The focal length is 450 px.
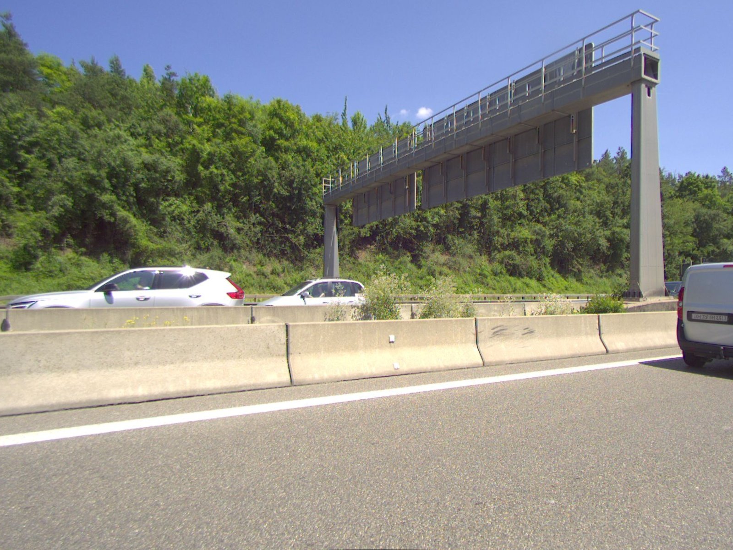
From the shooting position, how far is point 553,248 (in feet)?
160

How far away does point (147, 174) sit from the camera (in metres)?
31.2

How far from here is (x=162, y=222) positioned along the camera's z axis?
32.3 m

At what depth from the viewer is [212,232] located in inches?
1431

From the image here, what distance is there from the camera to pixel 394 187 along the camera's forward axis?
2518 cm

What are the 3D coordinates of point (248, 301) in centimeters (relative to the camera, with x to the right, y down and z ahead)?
(-258, 56, 1002)

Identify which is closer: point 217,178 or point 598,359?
point 598,359

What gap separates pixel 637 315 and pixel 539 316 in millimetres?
3388

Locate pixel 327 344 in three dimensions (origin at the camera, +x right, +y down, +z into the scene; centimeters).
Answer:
(-58, 99, 670)

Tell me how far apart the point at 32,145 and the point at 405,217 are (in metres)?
27.1

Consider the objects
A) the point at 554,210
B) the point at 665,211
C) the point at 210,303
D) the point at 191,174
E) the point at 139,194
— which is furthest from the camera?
the point at 665,211

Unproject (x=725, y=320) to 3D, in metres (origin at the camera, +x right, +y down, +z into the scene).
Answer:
(5.78, 0.70, 7.08)

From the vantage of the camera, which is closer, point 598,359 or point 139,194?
point 598,359

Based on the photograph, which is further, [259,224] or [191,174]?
[259,224]

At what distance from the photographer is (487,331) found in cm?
824

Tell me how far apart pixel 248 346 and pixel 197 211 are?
28.8 metres

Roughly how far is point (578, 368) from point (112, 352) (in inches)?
273

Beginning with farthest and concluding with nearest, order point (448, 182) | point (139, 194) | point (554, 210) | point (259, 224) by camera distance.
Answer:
point (554, 210) → point (259, 224) → point (139, 194) → point (448, 182)

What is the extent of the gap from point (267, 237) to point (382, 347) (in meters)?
30.2

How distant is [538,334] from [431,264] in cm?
3211

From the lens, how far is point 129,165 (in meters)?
31.3

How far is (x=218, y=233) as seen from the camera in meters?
35.5

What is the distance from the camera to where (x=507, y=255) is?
4501cm
